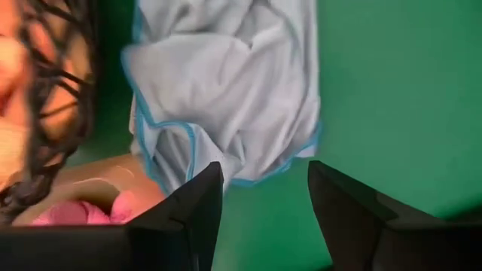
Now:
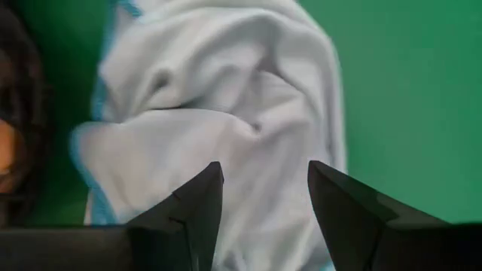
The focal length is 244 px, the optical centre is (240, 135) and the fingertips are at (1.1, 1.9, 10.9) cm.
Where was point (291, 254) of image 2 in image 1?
[273, 146]
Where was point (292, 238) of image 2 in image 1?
[275, 134]
